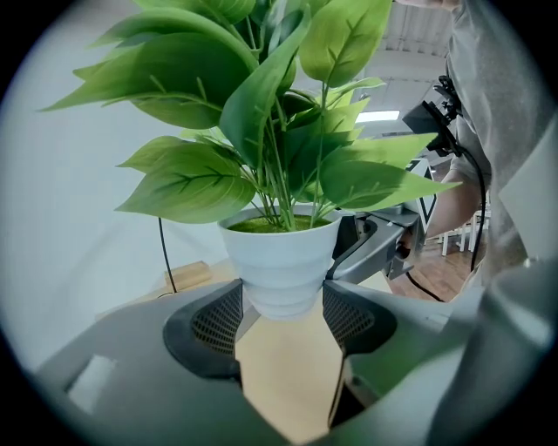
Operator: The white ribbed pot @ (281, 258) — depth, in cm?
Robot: 6.6
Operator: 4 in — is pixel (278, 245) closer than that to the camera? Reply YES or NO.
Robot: YES.
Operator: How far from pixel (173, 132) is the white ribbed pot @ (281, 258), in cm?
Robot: 91.7
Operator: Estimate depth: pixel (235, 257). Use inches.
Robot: 3.0
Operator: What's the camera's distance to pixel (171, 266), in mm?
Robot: 527
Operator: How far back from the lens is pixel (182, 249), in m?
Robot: 0.597
